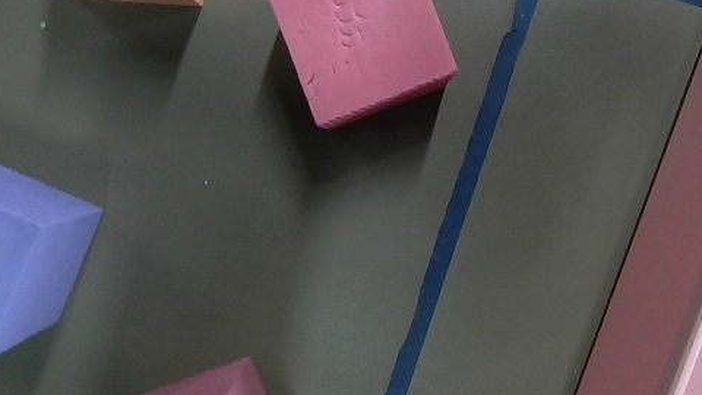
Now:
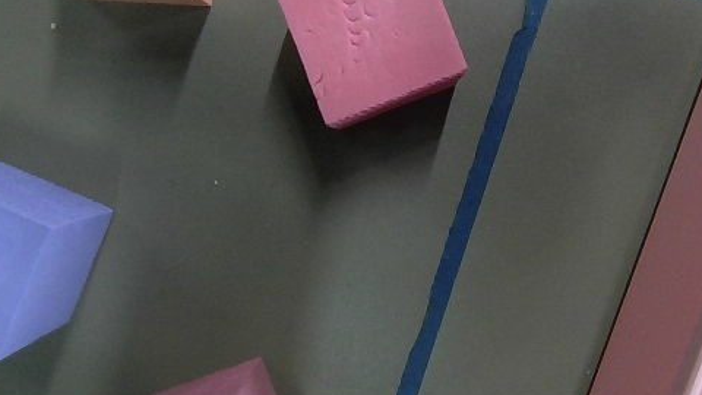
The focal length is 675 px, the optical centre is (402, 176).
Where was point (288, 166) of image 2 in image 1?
[279, 166]
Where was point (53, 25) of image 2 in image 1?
[43, 24]
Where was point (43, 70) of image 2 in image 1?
[33, 69]
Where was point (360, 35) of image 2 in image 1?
[351, 36]
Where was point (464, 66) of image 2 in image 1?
[454, 68]
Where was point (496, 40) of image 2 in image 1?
[486, 42]
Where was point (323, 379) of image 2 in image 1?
[313, 378]
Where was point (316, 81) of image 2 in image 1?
[307, 81]
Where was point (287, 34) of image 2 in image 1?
[278, 35]
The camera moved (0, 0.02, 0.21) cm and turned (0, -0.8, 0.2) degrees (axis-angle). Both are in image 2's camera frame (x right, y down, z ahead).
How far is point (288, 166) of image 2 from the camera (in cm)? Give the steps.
In image 1: (279, 166)
Lens distortion: small
With the camera's turn undone = (279, 166) rotated by (0, 0.8, -0.2) degrees = (289, 166)
Shift in x = 289 - 288 = 1 px, too small to triangulate
Estimated depth: about 32.1 cm
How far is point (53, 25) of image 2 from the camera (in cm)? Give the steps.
In image 1: (43, 24)
Lens distortion: small
With the camera's turn undone = (43, 24) rotated by (0, 0.8, -0.2) degrees = (54, 26)
Shift in x = 54 - 53 = 1 px, too small to triangulate
Estimated depth: about 31.8 cm
